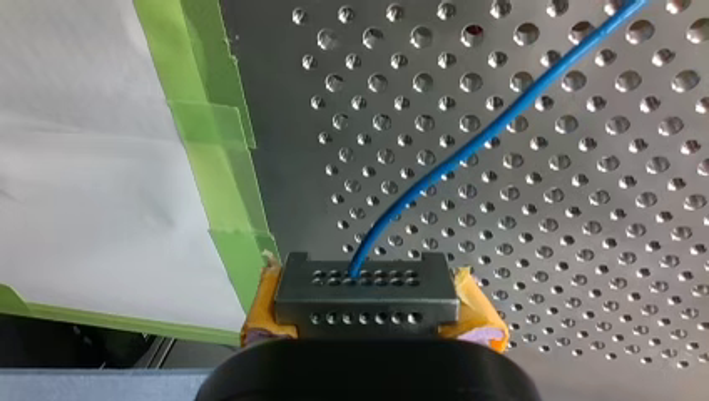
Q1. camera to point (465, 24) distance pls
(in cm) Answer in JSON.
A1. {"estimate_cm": 19.9}

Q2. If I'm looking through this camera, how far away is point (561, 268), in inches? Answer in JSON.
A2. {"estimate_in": 11.0}

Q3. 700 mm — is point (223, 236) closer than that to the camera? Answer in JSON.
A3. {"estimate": true}

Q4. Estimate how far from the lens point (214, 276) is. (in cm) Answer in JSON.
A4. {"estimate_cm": 36.2}

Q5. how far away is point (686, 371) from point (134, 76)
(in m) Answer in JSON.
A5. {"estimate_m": 0.365}

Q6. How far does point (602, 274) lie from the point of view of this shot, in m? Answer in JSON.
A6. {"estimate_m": 0.275}

